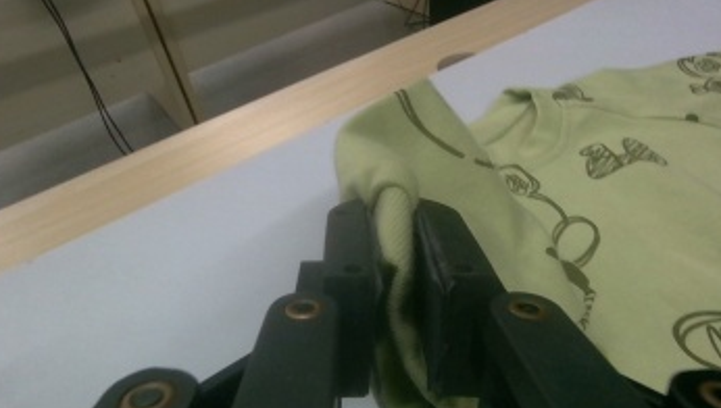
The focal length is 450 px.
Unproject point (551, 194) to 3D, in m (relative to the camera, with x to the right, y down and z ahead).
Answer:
(0.098, -0.005, 0.236)

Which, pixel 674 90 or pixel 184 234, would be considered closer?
pixel 184 234

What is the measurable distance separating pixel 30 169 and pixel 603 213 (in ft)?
5.576

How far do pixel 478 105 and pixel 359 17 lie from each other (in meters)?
1.839

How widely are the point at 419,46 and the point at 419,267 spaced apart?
0.384m

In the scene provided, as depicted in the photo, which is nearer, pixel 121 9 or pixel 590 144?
pixel 590 144

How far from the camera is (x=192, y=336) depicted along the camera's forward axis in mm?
205

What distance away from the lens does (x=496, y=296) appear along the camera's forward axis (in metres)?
0.075

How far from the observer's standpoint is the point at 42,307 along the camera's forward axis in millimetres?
224

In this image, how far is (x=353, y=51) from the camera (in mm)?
1818

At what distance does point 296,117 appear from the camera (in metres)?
0.369

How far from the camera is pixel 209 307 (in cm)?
21.6

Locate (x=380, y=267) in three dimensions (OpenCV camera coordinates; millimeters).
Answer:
(4, 13, 94)

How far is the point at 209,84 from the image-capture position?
170.0cm

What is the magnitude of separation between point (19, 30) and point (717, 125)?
50.07 inches

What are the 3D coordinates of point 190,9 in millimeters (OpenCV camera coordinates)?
(-470, -539, 1237)

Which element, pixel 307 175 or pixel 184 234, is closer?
pixel 184 234

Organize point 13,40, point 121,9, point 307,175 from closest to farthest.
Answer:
point 307,175 → point 13,40 → point 121,9

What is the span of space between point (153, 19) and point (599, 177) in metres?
1.262

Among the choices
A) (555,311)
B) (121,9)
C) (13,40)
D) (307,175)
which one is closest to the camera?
(555,311)

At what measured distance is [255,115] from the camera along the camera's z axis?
37.6 cm

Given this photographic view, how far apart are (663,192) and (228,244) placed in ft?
0.735

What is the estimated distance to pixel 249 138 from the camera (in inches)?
13.93
